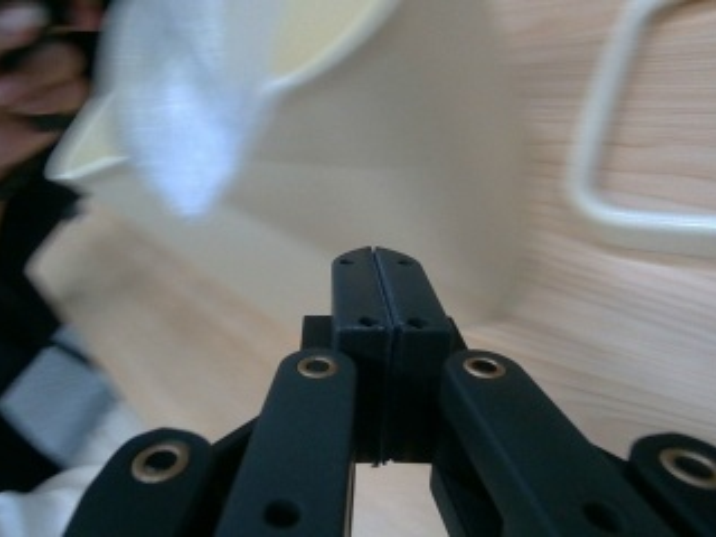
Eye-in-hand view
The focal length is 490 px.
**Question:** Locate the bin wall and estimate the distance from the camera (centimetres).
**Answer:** (377, 146), 14.8 centimetres

